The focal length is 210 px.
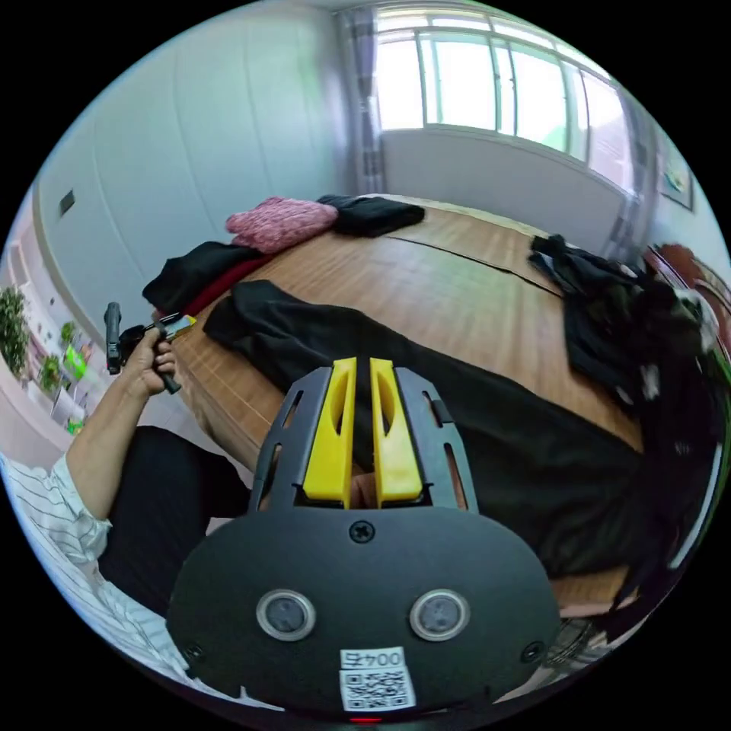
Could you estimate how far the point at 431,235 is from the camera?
2.862 feet

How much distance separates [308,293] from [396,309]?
0.919ft

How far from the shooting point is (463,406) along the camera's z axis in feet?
1.091

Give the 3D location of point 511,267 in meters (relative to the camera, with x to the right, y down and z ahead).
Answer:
(0.602, -0.425, 0.686)

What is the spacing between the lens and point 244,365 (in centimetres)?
46.2

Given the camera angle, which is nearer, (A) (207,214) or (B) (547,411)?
(B) (547,411)

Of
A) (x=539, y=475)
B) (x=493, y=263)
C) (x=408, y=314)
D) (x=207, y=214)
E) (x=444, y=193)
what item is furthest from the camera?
(x=444, y=193)

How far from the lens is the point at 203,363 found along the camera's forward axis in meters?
0.482

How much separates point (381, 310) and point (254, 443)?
1.413ft

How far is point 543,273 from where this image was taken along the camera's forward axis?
0.670 meters

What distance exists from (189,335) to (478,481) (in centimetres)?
85.2

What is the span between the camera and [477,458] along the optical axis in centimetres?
27.5

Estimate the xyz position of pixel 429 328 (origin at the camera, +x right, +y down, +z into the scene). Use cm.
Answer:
(16.0, -10.5, 49.3)

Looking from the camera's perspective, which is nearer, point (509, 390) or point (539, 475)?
point (539, 475)

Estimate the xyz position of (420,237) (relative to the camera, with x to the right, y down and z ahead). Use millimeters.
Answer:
(266, -628, 860)

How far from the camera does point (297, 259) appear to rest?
31.37 inches

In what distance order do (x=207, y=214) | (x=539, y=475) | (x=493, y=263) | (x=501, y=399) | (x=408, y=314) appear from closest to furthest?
(x=539, y=475) → (x=501, y=399) → (x=408, y=314) → (x=493, y=263) → (x=207, y=214)

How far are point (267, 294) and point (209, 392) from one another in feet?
1.088

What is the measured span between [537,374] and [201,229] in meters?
2.190

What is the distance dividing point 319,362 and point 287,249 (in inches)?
31.25

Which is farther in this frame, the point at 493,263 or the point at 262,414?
the point at 493,263

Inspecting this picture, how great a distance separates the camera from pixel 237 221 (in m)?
0.754

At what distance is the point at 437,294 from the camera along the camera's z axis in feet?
1.896
